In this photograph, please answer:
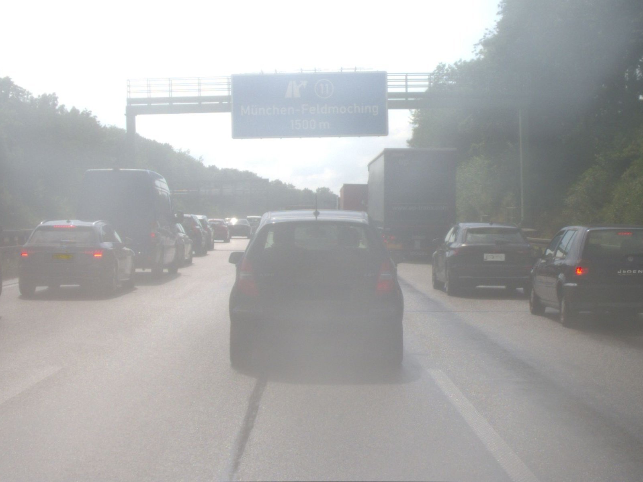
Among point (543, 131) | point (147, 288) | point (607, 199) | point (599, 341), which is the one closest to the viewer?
point (599, 341)

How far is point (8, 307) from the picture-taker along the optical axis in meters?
20.5

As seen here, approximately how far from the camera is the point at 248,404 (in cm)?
1119

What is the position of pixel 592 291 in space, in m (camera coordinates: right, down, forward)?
(3.55, 0.65, 18.01)

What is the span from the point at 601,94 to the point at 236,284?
195 feet

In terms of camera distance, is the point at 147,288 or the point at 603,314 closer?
the point at 603,314

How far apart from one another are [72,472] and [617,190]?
5565 centimetres

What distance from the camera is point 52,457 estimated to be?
875cm

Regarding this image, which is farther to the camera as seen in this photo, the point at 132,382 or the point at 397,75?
the point at 397,75

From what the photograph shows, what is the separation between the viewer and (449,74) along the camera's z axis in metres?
71.0

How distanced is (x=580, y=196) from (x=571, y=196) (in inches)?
65.5

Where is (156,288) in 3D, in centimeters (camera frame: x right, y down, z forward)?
(-343, 99, 2870)

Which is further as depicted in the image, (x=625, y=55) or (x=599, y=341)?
(x=625, y=55)

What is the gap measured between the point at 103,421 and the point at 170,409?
53 centimetres

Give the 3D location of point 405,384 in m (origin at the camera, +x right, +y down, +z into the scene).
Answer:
(0.76, 1.30, 12.56)

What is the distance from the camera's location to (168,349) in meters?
15.7

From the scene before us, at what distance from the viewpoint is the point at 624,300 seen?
1811cm

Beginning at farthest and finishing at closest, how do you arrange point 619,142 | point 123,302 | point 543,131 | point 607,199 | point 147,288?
point 543,131
point 619,142
point 607,199
point 147,288
point 123,302

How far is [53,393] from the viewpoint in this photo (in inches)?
463

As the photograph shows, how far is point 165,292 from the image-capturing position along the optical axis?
27.4 m

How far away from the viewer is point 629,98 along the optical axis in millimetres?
69505

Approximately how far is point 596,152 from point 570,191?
3.98m

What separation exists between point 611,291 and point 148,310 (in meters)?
7.90
